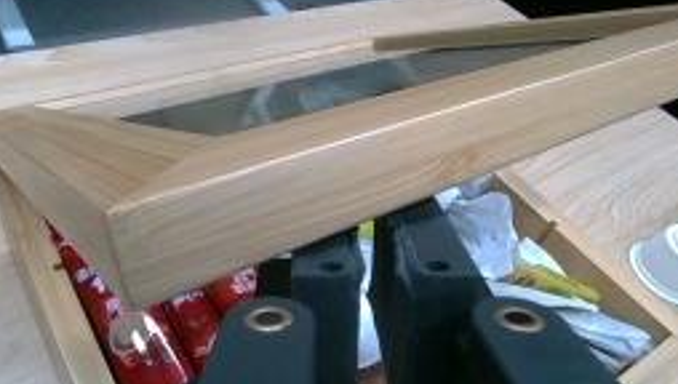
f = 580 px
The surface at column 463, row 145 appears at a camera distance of 10 centimeters.
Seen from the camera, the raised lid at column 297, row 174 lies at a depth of 8 centimeters.
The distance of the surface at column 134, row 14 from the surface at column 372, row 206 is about 177 centimeters.
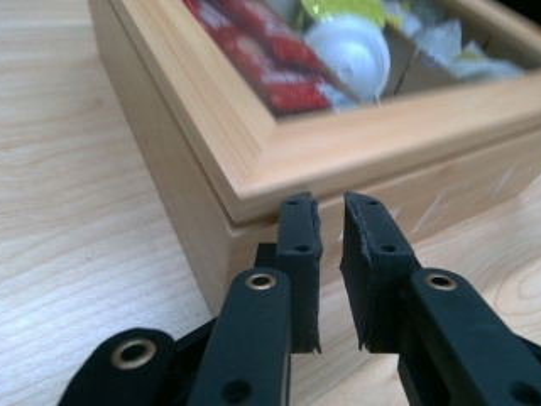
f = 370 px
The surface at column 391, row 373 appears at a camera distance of 16 centimeters.
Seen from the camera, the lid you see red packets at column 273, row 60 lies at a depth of 16 centimeters.
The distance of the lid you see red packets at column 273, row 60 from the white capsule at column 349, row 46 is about 4 centimeters.
